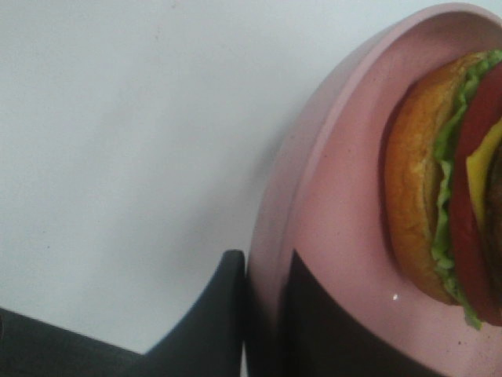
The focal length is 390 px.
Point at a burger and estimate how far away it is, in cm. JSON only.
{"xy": [443, 151], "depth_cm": 13.1}
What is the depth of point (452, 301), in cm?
14.4
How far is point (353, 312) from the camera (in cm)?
14.5
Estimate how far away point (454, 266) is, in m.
0.13
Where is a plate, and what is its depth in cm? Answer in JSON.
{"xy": [321, 211], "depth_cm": 13.5}
